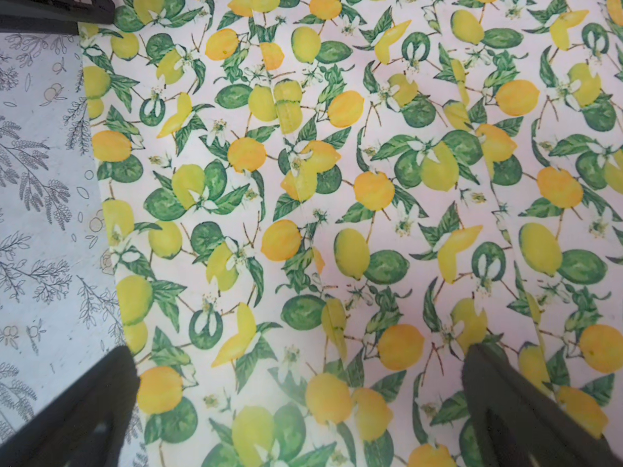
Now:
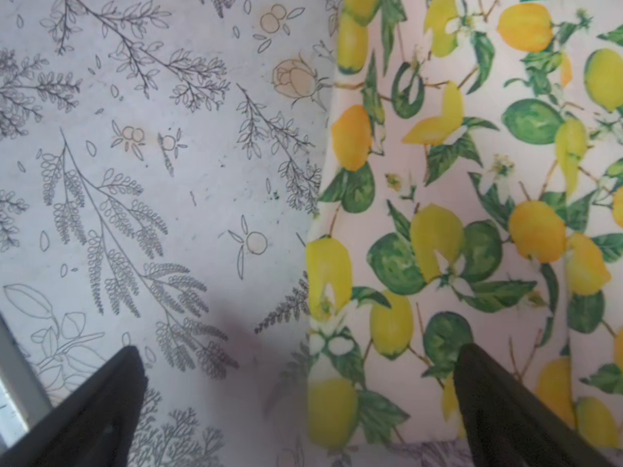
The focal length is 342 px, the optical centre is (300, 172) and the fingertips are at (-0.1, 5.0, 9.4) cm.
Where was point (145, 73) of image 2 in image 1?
[16, 284]
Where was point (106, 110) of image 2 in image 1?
out of view
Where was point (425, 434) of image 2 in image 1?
out of view
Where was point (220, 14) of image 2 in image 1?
[63, 228]
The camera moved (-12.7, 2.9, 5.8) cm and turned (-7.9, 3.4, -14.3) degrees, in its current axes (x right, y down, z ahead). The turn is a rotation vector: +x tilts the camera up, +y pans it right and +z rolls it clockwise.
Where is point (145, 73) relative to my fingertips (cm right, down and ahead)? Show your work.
Match in image 1: (16, 284)
Lens distortion: small
Corrected for the turn = (16, 284) rotated by (7.9, -3.4, 14.3) degrees = (-27, 161)
Disparity in x = -27 - 145 = -172 px
Pixels from centre = -27 - 300 = -327 px
Depth = (focal length × move right - pixels from centre × move ahead) / disparity = (342 × (-12.7) - (-327) × 5.8) / (-172) = (-4343.4 - (-1896.6)) / (-172) = -2446.8 / (-172) = 14.2 cm
Right of the camera ≈ -6.4 cm
Down from the camera ≈ -3.9 cm
From the fingertips = (right, down, depth) - fingertips = (-6.4, -3.9, 14.2) - (-0.1, 5.0, 9.4) = (-6.3, -8.9, 4.8) cm
Would closing now pinch that exact spot? no
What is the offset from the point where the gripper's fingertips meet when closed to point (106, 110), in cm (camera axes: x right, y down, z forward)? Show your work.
Match in image 1: out of view, so can't triangulate
Depth by eye ≈ 13.9 cm
Right of the camera = (x - centre x) × depth / focal length = (106 - 300) × 13.9 / 342 = -7.9 cm
Down from the camera = (y - centre y) × depth / focal length = (110 - 172) × 13.9 / 342 = -2.5 cm
From the fingertips = (right, down, depth) - fingertips = (-7.9, -2.5, 13.9) - (-0.1, 5.0, 9.4) = (-7.8, -7.5, 4.5) cm
Would closing now pinch that exact spot? no
